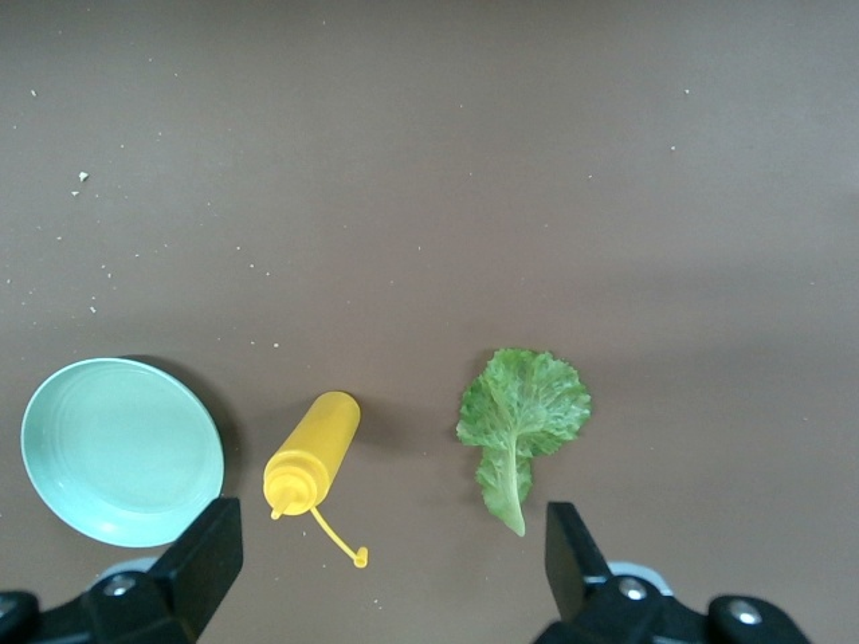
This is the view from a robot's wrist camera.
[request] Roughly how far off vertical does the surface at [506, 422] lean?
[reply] Approx. 74°.
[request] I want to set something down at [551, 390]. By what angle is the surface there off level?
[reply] Approx. 16°.
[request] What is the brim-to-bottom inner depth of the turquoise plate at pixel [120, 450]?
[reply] Approx. 2 centimetres.
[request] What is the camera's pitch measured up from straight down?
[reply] Approx. 13°.
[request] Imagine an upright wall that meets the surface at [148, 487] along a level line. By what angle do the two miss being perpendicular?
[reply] Approx. 1°.
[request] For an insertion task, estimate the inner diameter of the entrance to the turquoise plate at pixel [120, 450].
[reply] Approx. 18 centimetres.
